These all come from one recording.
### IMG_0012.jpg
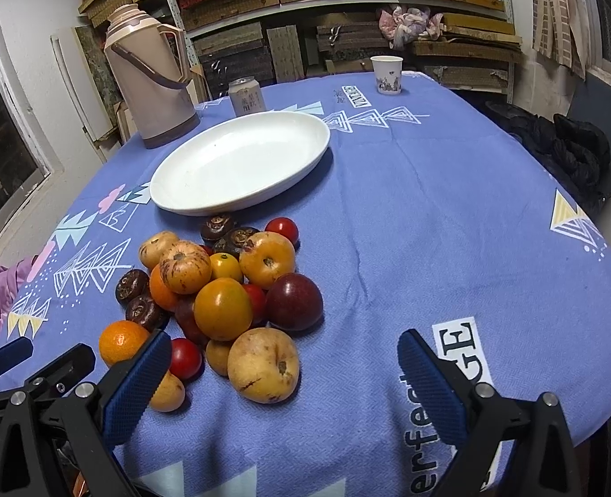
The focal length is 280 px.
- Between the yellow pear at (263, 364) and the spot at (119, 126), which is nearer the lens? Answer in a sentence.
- It looks like the yellow pear at (263, 364) is nearer.
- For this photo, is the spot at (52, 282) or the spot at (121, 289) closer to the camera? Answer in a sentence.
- The spot at (121, 289) is nearer the lens.
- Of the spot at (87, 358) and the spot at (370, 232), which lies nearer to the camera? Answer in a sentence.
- It looks like the spot at (87, 358) is nearer.
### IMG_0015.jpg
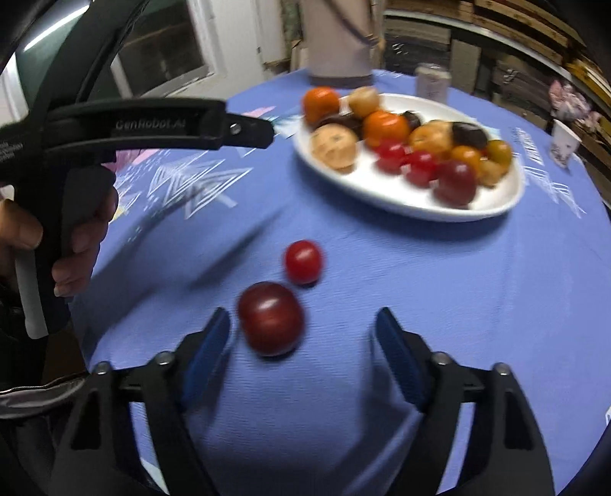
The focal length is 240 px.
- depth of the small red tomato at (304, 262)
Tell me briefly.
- Estimated at 141 millimetres.
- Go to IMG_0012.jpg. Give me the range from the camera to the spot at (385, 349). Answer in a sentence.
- It's 169 millimetres away.
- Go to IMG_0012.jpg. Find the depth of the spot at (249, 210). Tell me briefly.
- 298 millimetres, roughly.
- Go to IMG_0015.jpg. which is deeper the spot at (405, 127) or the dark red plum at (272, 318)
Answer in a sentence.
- The spot at (405, 127) is farther.
